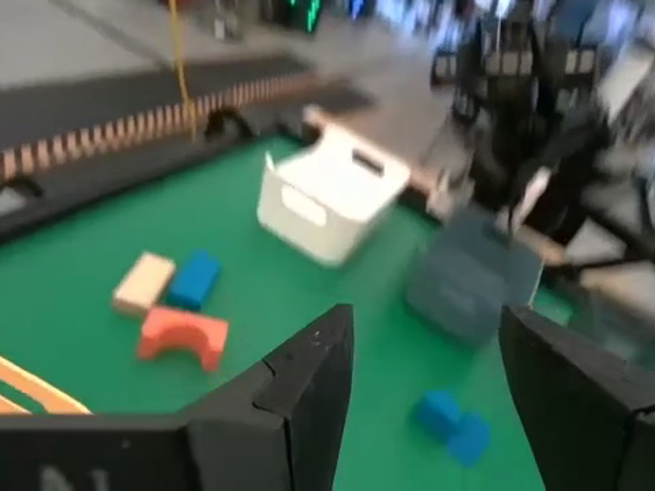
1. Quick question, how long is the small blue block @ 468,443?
0.042 metres
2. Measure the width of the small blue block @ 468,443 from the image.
0.029 metres
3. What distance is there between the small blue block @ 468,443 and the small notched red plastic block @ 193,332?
0.259 metres
